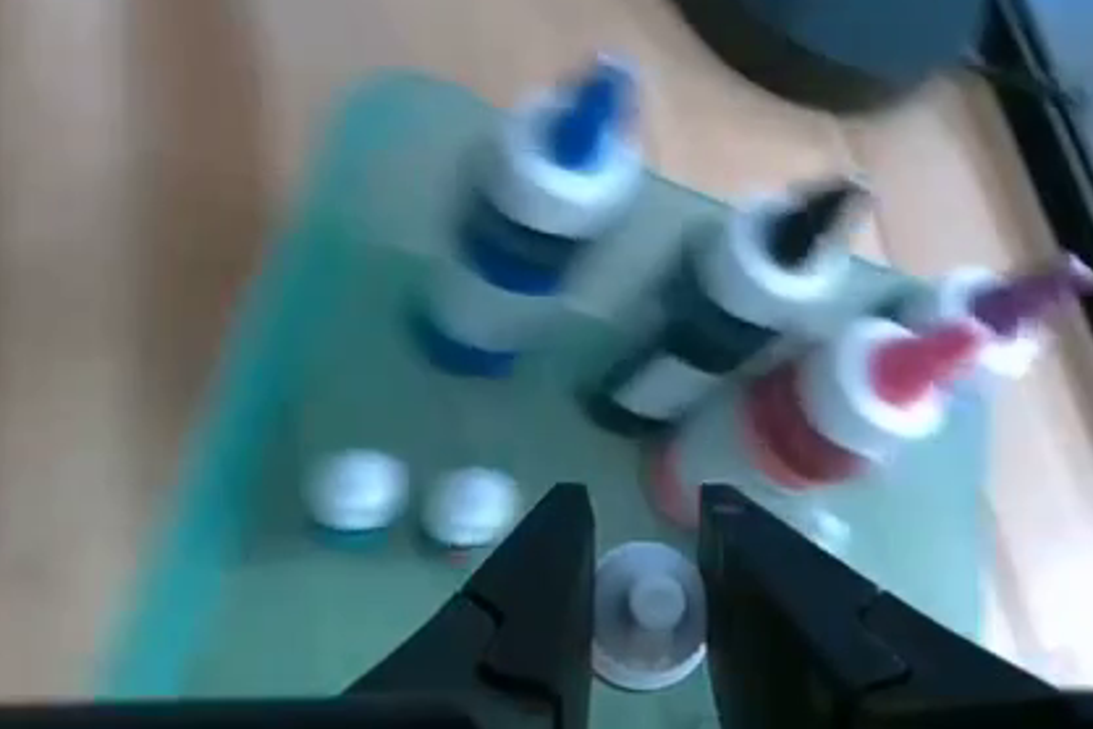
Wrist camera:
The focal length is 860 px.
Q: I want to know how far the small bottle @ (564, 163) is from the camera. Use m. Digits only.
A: 0.178
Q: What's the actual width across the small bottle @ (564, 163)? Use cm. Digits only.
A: 2.9
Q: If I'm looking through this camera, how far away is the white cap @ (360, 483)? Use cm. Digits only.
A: 21.4
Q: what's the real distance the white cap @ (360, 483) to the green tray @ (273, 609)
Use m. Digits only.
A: 0.041
